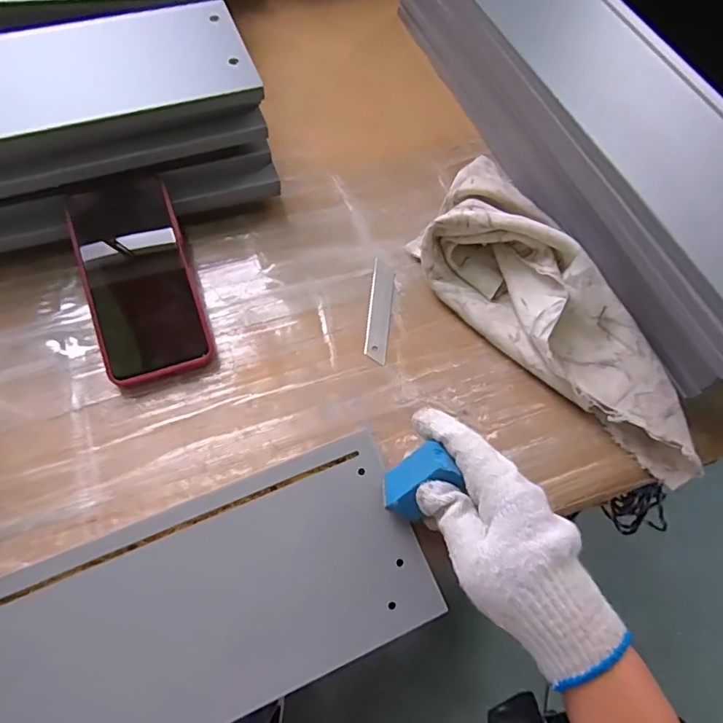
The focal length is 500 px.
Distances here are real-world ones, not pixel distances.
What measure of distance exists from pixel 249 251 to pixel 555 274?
26.4cm

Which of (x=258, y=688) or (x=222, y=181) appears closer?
(x=258, y=688)

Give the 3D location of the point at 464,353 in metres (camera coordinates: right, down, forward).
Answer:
(0.085, -0.006, 0.416)

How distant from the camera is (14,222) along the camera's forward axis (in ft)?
1.365

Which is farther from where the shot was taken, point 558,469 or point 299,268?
point 299,268

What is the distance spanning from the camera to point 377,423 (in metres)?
0.387

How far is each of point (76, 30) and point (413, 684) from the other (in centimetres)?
114.4

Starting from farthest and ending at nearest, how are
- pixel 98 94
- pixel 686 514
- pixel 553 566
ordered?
pixel 686 514 > pixel 98 94 > pixel 553 566

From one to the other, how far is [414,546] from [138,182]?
14.40 inches

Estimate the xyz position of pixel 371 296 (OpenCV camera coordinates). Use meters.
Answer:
(0.009, -0.057, 0.439)

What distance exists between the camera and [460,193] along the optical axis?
461mm

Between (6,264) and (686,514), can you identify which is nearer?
(6,264)

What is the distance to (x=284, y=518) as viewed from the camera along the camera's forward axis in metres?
0.336

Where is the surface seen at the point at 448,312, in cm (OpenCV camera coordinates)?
(7.5, -4.2, 43.4)

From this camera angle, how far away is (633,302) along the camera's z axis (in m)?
0.413

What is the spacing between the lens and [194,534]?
329 millimetres

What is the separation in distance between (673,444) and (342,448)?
23.6 centimetres

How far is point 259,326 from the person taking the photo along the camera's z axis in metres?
0.418

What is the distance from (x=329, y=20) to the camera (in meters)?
0.649

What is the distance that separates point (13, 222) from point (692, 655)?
5.192 feet

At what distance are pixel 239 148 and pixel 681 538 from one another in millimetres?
1392

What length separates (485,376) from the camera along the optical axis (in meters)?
0.407

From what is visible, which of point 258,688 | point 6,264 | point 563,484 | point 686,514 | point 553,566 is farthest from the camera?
point 686,514
